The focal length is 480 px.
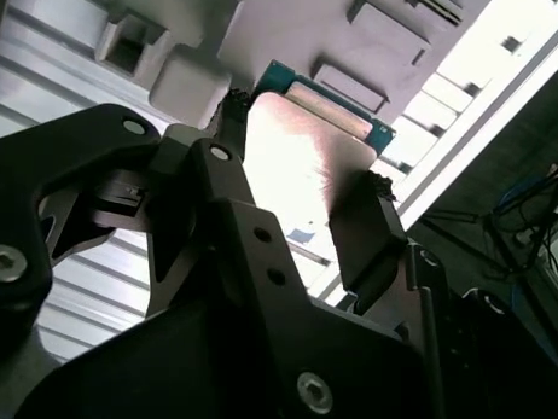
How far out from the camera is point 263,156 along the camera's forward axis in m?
0.144

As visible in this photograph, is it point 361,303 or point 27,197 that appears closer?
point 27,197

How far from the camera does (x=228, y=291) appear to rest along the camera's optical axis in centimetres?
7.8

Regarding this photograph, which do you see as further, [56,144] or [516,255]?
[516,255]

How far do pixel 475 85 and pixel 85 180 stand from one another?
33.5 cm

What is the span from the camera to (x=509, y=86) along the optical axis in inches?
13.99

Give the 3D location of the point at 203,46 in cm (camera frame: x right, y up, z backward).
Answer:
(-3.5, 7.7, -22.1)

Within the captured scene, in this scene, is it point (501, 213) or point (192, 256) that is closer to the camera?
point (192, 256)

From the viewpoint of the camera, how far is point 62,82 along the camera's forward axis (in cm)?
35.6

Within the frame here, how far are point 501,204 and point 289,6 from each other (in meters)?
1.177

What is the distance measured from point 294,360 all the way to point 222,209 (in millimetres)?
33

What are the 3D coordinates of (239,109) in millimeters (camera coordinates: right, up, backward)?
(-11, 29, -136)

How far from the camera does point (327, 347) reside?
0.236 ft

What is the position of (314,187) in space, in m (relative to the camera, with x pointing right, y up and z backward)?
(0.011, 0.007, -0.152)

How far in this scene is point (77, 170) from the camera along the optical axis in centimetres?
8.6

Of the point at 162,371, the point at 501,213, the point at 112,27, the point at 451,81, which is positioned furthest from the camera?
the point at 501,213

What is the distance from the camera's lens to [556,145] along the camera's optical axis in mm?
1313

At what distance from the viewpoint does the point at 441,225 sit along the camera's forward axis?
1418 mm

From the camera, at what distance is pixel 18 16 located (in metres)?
0.327

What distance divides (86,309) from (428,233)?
1165 mm

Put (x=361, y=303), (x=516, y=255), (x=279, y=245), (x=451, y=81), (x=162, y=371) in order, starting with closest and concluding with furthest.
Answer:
(x=162, y=371) → (x=279, y=245) → (x=361, y=303) → (x=451, y=81) → (x=516, y=255)

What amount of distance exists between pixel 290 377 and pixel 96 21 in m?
0.334

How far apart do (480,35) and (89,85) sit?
11.32 inches
